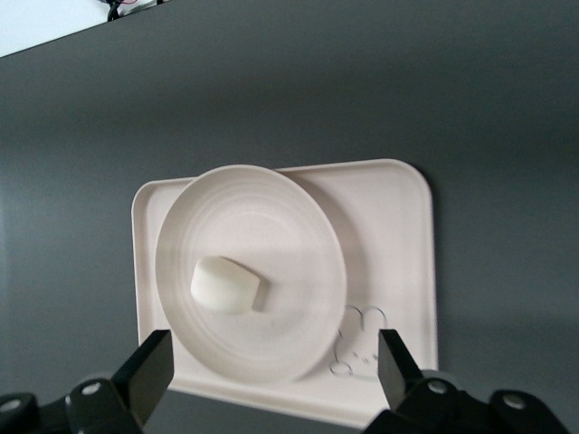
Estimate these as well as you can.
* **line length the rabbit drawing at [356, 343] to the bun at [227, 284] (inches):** 5.0
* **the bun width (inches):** 2.4
